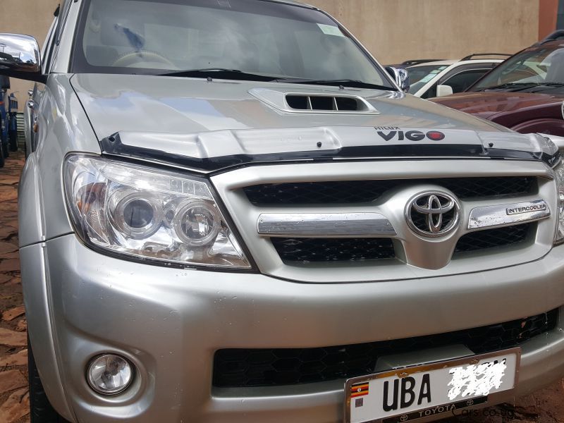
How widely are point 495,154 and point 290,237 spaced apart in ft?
2.32

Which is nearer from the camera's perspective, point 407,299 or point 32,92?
point 407,299

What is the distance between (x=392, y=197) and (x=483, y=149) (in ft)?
1.22

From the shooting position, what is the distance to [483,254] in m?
1.52

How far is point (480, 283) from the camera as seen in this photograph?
1428mm

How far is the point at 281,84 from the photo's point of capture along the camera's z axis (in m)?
2.25

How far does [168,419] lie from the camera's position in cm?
124

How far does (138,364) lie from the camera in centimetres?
122

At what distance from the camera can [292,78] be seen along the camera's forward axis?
2436 millimetres

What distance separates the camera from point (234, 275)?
1251 mm

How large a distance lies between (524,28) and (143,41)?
1339cm

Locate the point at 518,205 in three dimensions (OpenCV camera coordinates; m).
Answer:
(0.68, -0.02, 1.57)

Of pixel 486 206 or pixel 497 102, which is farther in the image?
pixel 497 102

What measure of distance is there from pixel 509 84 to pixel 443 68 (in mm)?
1741

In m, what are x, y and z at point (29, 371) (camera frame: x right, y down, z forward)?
(-0.71, 0.45, 1.55)

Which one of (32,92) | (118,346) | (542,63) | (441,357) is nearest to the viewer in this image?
(118,346)

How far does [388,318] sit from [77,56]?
1.60 m

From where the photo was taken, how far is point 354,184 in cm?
141

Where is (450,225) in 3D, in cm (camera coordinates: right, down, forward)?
(43, 4, 142)

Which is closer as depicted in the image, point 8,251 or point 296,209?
point 296,209

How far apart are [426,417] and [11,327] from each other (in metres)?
2.13

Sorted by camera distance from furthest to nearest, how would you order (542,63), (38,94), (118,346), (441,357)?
(542,63) → (38,94) → (441,357) → (118,346)

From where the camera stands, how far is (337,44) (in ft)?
9.51
